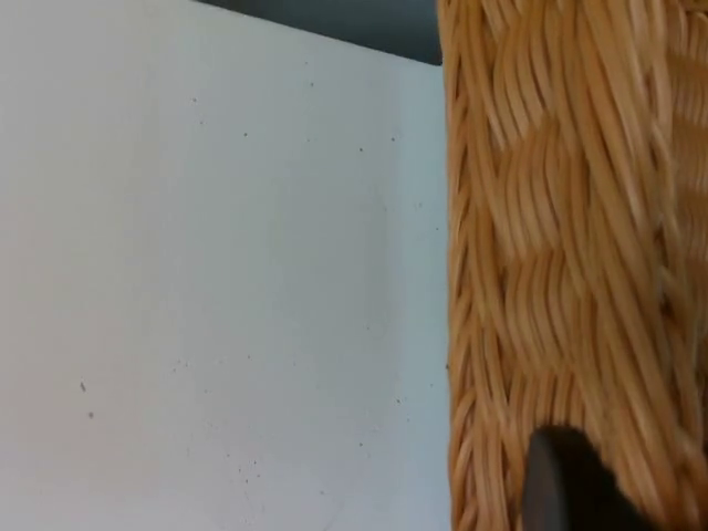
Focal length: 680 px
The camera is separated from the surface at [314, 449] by 13 inches.
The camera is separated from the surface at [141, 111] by 12 inches.
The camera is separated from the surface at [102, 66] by 11 inches.
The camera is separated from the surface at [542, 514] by 4 inches.
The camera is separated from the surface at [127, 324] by 11 inches.
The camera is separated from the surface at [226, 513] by 11 inches.
